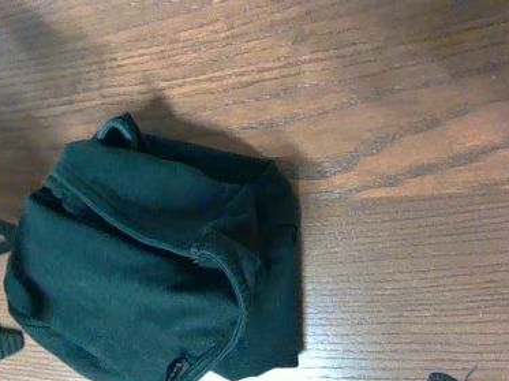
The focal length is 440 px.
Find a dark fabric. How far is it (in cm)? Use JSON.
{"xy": [153, 273], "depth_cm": 23.1}
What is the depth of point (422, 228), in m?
0.252
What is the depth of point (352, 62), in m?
0.261
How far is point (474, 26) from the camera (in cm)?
23.9
